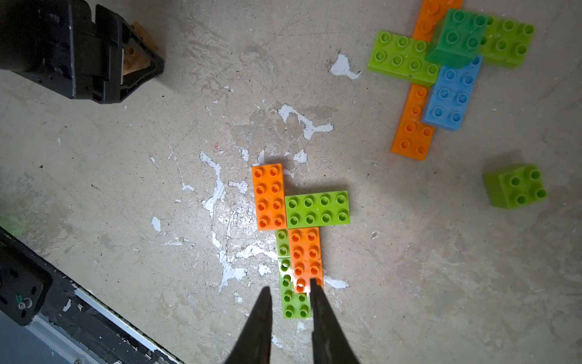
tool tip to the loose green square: 8.8 in
